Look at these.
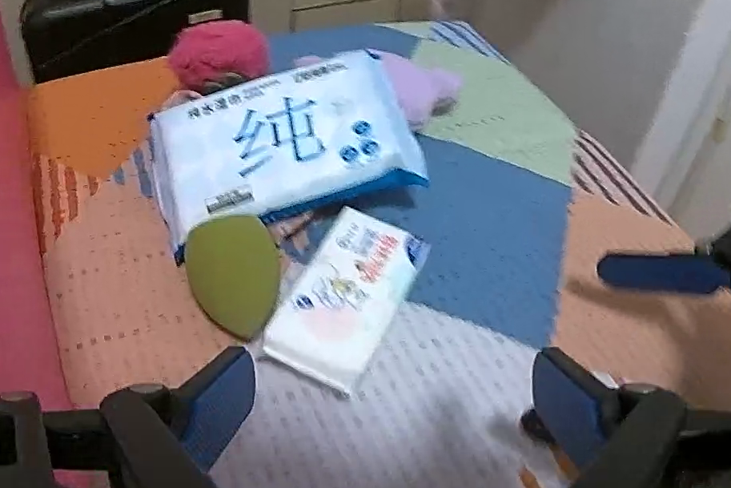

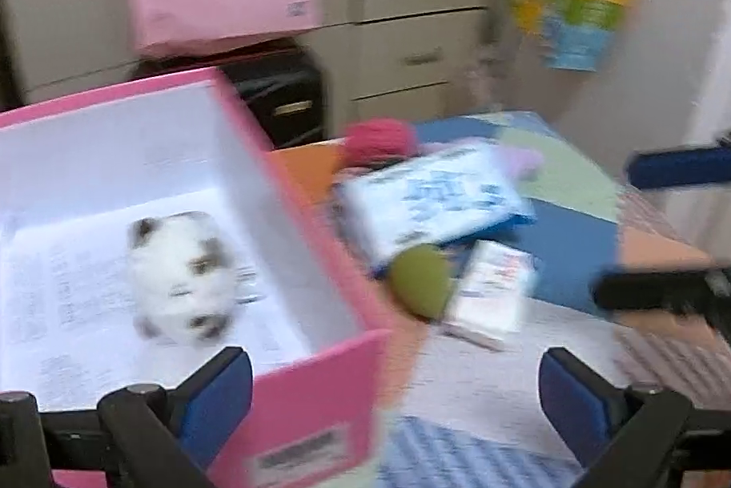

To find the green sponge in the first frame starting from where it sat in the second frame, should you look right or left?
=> left
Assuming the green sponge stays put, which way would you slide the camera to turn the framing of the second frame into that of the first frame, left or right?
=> right
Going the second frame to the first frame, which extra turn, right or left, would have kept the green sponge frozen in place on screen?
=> left
